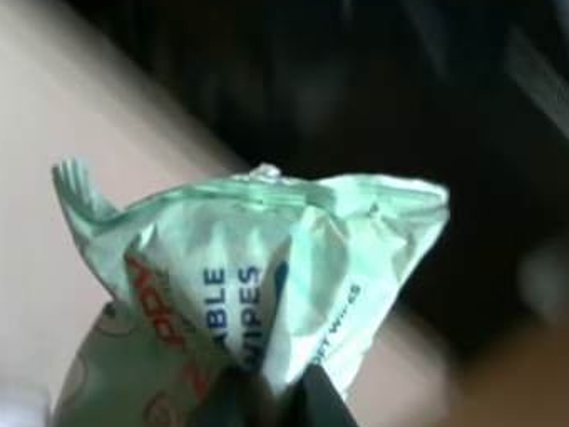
Input: Give me the depth of point 174,355. A rough figure will do. Answer in a sentence.
Output: The picture puts point 174,355 at a depth of 11 centimetres.
Input: Does point 280,357 appear closer to the camera than point 392,416 in this picture?
Output: Yep.
Input: Say the depth of point 563,347. A rough figure will do. Answer in a sentence.
Output: Point 563,347 sits 92 centimetres from the camera.
Input: Pick the farther one: point 20,5 or point 464,414. Answer in a sentence.
Output: As for point 20,5 and point 464,414, the farther away is point 464,414.
Input: How far is point 66,230 from me, looking through this camera? A rough figure will do. Answer in a sentence.
Output: From where the picture was taken, point 66,230 is about 51 centimetres away.
